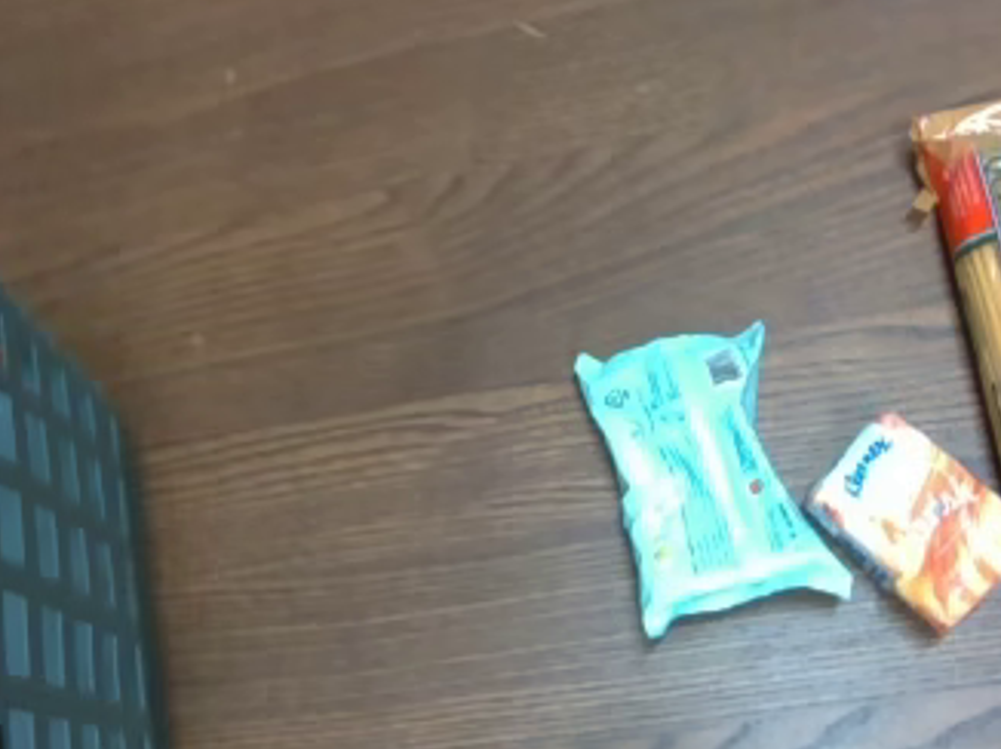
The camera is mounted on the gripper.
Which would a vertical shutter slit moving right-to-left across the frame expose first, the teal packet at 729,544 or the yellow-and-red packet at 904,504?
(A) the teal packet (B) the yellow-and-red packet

(B)

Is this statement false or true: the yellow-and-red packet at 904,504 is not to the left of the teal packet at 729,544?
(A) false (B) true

(B)

